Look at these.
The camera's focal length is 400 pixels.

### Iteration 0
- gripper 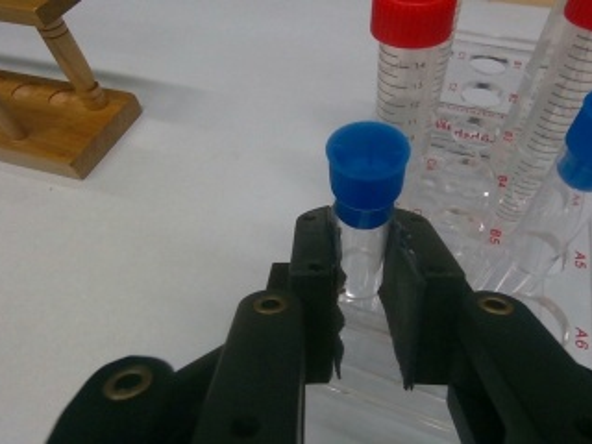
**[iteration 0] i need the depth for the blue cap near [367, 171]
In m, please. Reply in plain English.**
About 0.070 m from the camera.


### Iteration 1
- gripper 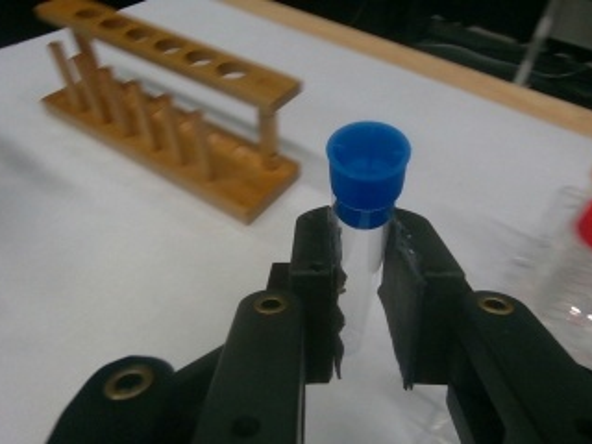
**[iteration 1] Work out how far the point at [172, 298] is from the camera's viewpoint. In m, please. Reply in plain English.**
Estimated at 0.253 m.


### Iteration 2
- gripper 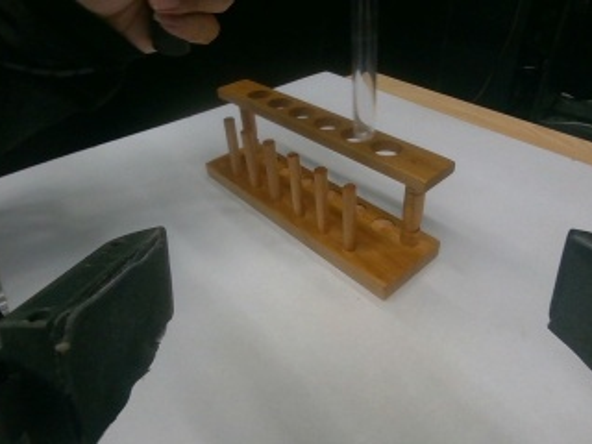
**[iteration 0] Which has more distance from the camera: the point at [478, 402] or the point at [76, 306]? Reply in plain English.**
The point at [76, 306] is the more distant one.

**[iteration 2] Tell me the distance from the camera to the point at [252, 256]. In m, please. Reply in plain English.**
The camera is 0.330 m from the point at [252, 256].


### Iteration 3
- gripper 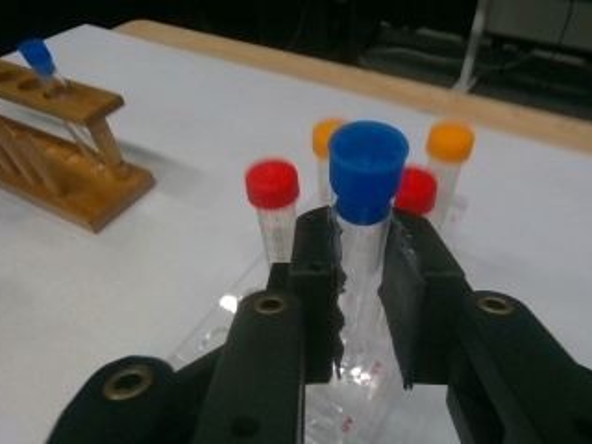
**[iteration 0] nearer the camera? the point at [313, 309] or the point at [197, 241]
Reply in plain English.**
I'd say the point at [313, 309].

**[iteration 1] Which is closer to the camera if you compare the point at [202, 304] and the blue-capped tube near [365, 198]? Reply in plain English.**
The closer one is the blue-capped tube near [365, 198].

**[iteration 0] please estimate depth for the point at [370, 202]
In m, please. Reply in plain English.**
That's 0.074 m.

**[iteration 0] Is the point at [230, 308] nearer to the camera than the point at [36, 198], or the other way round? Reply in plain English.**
The point at [230, 308] is closer to the camera.

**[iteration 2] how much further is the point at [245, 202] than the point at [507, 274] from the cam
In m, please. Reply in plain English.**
Around 0.096 m deeper.

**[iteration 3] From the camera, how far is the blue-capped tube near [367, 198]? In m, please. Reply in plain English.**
The blue-capped tube near [367, 198] sits about 0.069 m away.

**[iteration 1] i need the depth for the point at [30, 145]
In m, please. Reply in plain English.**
Maybe 0.352 m.

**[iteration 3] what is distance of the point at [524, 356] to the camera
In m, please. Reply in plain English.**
The camera is 0.056 m from the point at [524, 356].

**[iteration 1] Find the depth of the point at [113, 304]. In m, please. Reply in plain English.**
Roughly 0.250 m from the viewpoint.

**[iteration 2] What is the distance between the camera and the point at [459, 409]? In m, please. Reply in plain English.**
Looks like 0.219 m.

